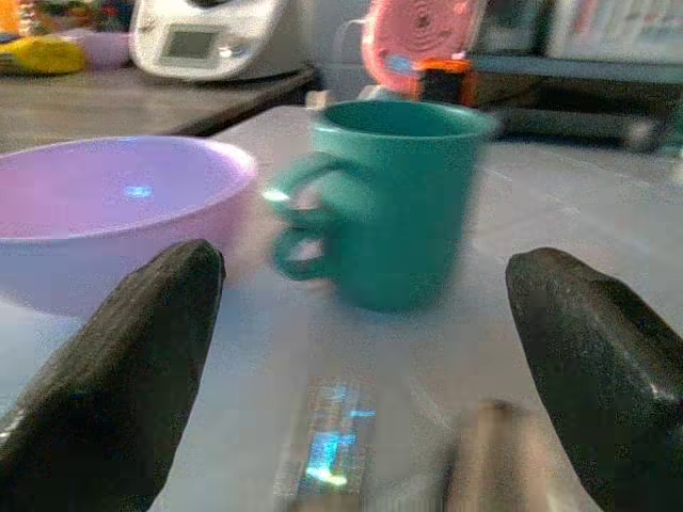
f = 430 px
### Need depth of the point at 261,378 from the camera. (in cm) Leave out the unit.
17.3

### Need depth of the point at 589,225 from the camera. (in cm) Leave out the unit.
31.1

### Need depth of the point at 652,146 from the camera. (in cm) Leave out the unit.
46.3

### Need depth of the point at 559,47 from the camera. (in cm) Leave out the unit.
53.3

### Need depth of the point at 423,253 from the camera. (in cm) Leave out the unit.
19.1

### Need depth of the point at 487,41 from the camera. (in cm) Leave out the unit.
57.4

